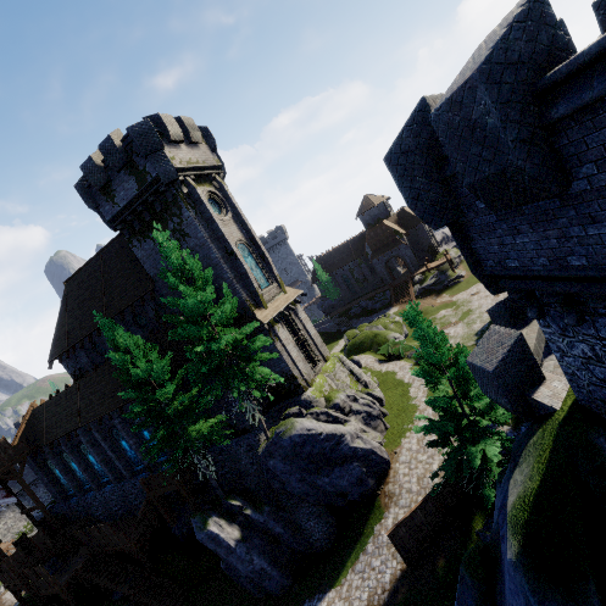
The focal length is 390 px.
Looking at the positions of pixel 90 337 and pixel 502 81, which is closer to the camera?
pixel 502 81

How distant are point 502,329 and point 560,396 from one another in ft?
7.14

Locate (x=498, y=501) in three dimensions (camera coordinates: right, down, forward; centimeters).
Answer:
(591, 604, 1158)

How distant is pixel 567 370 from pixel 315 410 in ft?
57.7

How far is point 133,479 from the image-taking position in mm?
31922

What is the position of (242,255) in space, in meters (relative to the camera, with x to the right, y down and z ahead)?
(-4.34, -3.34, 27.88)

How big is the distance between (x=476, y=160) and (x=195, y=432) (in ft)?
69.8

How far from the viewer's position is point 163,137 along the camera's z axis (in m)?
25.3

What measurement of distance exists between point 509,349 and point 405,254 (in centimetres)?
5177

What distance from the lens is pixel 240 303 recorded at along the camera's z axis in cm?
2622

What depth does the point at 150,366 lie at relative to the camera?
22.1 m

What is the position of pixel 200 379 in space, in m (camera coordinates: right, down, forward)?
(-5.75, 4.34, 21.84)

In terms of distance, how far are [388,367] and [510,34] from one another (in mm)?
33750

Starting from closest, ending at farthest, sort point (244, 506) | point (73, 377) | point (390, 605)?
point (390, 605) → point (244, 506) → point (73, 377)

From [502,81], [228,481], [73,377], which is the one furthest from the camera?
[73,377]

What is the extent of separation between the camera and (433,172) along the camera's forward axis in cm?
755

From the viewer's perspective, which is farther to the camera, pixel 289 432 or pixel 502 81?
pixel 289 432

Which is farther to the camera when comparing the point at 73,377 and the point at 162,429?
the point at 73,377

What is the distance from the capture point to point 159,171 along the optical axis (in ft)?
79.4

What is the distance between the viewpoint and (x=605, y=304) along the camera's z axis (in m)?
5.68

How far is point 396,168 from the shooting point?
25.9ft

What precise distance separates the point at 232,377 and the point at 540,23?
61.0ft

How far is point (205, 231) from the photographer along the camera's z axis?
1016 inches
